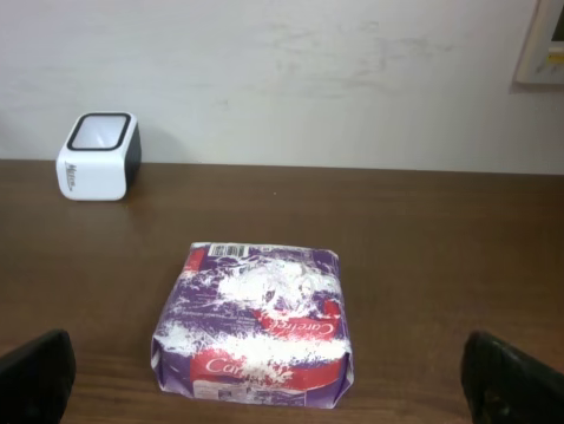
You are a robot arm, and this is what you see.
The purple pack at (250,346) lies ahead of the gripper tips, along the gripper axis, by 111 mm.
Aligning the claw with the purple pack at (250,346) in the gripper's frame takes 8 mm to the left and 106 mm down.
